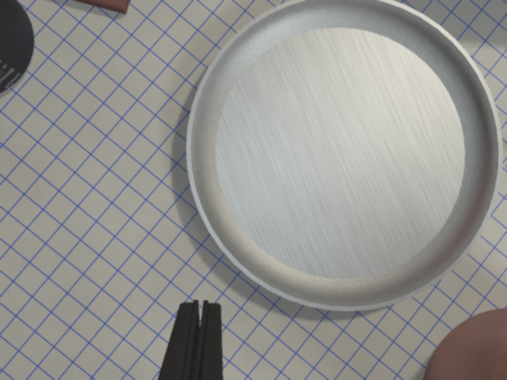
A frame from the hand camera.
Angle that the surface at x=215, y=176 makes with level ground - 24 deg
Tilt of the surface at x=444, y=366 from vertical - 0 deg
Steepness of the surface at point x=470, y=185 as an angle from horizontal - 29 deg
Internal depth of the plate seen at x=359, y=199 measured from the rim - 1.0cm
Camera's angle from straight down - 4 deg
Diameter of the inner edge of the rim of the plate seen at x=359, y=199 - 14.0cm
